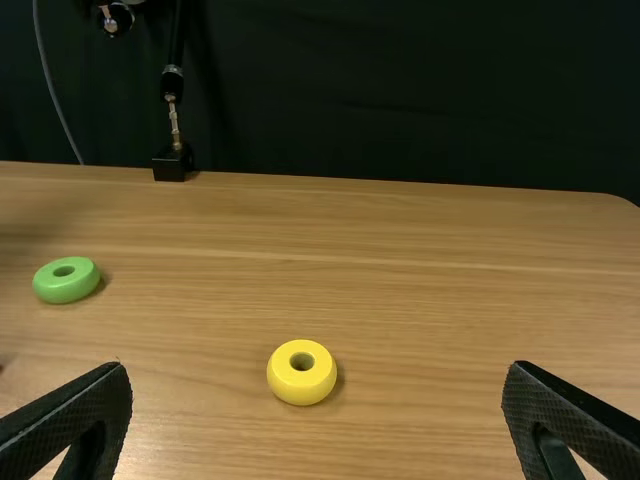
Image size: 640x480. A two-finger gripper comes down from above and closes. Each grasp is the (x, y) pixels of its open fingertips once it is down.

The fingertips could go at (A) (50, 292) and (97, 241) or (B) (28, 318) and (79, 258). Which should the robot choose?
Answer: B

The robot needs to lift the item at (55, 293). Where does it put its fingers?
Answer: [[22, 300], [112, 272]]

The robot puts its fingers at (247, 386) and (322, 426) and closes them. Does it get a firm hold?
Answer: No

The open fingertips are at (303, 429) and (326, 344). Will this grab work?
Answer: Yes

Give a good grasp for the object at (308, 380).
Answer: [[252, 378], [351, 381]]

